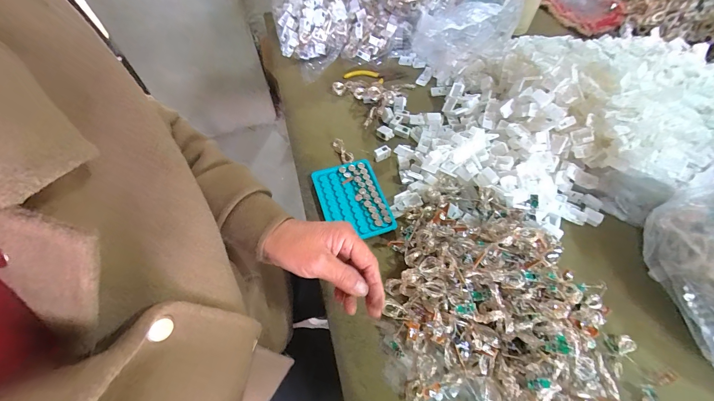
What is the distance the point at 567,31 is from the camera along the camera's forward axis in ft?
2.131

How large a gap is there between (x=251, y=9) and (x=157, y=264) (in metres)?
1.602

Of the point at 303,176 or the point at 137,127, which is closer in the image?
the point at 137,127

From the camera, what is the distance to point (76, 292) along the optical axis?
130mm

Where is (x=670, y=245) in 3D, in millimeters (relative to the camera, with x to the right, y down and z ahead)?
(362, 52, 353)

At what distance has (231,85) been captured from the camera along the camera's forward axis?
3.808ft

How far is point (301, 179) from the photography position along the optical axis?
485 mm

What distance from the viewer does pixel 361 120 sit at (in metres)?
0.544

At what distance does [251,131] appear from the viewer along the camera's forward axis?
1390mm

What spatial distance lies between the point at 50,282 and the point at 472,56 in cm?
59.2

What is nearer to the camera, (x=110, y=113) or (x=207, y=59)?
(x=110, y=113)

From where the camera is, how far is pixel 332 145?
0.514m

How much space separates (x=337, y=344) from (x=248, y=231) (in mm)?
173

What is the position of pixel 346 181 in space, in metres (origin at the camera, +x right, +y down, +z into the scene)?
(-0.017, -0.029, 0.475)

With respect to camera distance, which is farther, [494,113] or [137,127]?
[494,113]

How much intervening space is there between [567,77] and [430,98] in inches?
8.67

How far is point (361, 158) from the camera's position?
0.505 metres

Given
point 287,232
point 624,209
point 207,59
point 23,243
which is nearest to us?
point 23,243

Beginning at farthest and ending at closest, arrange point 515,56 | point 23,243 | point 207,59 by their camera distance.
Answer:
point 207,59
point 515,56
point 23,243

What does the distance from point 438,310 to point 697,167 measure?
37.7 centimetres

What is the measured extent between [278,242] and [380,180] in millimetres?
231

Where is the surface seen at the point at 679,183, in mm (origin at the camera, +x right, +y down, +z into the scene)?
(415, -21, 395)

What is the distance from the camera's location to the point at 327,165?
495mm
